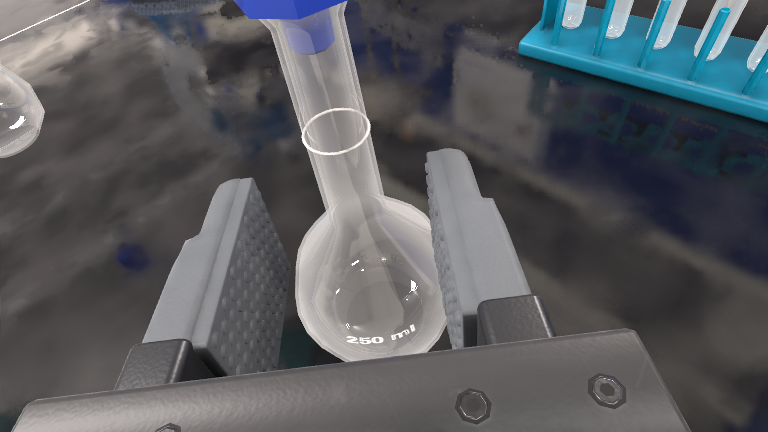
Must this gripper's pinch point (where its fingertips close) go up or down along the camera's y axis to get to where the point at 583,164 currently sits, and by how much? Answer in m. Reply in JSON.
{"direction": "up", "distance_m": 0.032}

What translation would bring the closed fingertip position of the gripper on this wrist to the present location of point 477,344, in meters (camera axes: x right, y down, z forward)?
(0.028, 0.025, -0.046)

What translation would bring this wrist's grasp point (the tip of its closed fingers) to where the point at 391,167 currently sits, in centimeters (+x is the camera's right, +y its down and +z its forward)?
(1.5, -3.2, 16.4)

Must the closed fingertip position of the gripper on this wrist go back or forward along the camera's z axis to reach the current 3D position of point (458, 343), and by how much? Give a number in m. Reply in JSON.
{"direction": "back", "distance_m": 0.042}

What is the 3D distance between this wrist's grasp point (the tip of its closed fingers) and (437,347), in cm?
11.2

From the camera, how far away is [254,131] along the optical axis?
33.7 centimetres

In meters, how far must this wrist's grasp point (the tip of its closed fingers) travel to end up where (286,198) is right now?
0.168

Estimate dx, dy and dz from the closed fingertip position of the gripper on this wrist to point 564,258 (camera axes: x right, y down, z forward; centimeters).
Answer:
(10.7, 2.3, 10.7)

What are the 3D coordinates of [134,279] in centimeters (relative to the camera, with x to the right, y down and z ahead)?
(-14.9, 3.8, 26.3)

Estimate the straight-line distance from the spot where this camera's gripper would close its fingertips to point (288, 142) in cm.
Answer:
20.9

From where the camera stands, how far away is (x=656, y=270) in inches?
8.94

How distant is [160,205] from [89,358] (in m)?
0.105

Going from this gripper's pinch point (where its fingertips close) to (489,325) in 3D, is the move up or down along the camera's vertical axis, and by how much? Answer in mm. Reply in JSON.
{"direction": "down", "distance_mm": 19}

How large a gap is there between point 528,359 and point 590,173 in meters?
0.239

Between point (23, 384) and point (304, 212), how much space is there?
17.2cm

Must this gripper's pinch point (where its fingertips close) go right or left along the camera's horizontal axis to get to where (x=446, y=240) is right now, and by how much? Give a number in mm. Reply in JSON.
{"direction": "right", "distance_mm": 23}

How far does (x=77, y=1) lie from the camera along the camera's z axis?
1.743ft

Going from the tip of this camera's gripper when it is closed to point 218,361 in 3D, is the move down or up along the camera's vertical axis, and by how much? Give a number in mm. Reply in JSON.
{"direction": "down", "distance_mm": 29}

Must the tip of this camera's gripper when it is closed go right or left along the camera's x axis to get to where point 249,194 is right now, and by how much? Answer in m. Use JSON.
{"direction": "left", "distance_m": 0.025}

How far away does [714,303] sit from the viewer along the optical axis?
0.213 metres
